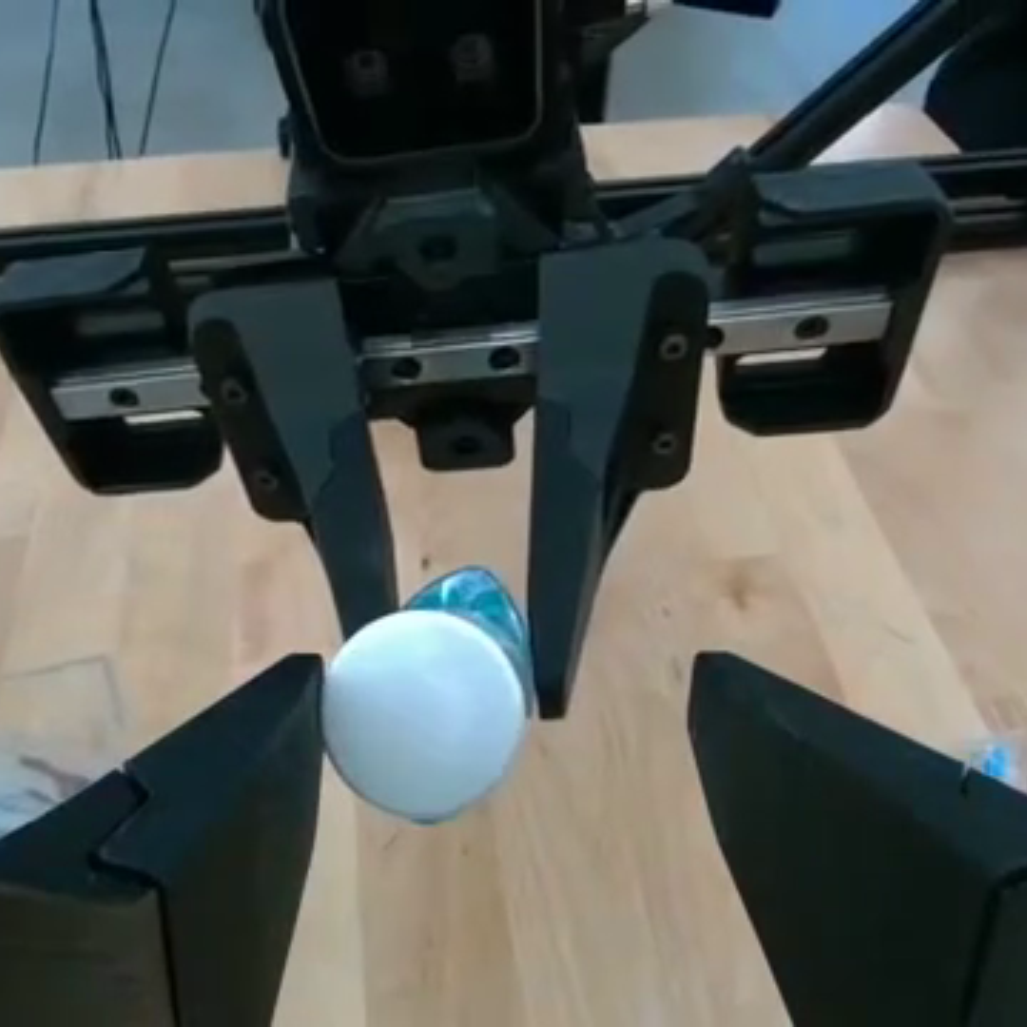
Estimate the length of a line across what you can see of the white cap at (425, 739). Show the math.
Physical size ≈ 2.2 cm
Edge pixels: (425, 611), (425, 820)
Size in the image = 820 - 611 = 209 px
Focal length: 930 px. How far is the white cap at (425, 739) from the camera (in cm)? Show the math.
Distance = focal length * physical size / size in the image = 930 * 2.2 / 209 = 9.8 cm
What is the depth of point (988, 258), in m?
0.524
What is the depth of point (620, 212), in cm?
53.2
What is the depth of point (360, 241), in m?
0.176
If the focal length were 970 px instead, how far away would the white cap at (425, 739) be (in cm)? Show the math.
Distance = focal length * physical size / size in the image = 970 * 2.2 / 209 = 10.2 cm
